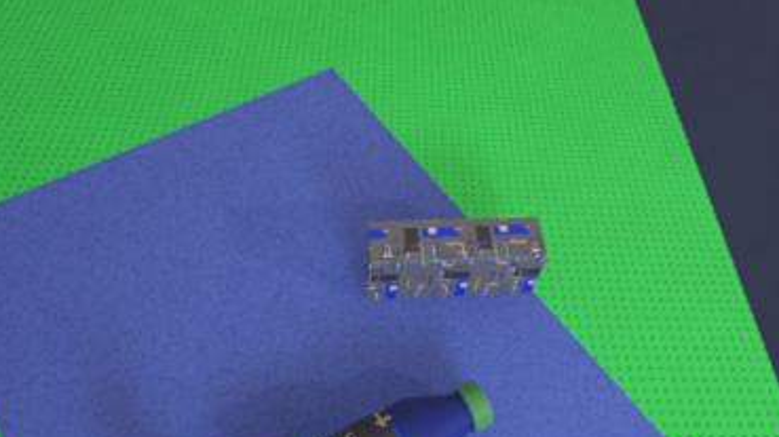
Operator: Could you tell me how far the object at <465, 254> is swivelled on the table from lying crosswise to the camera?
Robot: 4°
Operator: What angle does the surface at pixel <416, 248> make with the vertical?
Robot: 90°
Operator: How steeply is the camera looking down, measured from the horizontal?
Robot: 56°
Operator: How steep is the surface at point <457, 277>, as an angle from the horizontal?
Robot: 90°
